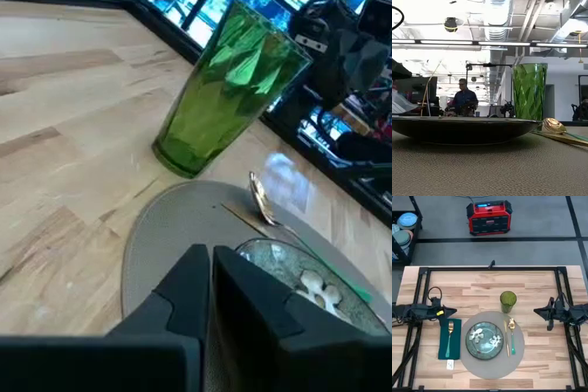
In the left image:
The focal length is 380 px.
What's the depth to the cup at pixel column 226, row 96?
=> roughly 33.4 centimeters
I need to know: is pixel column 155, row 176 nearer the camera than pixel column 14, row 211 is? Answer yes or no.
=> no
Find the distance between pixel column 233, row 361 and the camera.
=> roughly 8.1 centimeters
Work out how far pixel column 312, row 179 is from the cup at pixel column 226, row 96.
=> roughly 35.4 centimeters
depth of pixel column 48, row 110
=> roughly 33.1 centimeters
how far away is pixel column 30, row 238 from pixel column 48, row 110
=> roughly 14.7 centimeters
checking depth order, pixel column 312, row 179 or pixel column 30, row 238 nearer the camera?
=> pixel column 30, row 238
From the camera, how far is pixel column 385, row 314?
=> roughly 44.7 centimeters
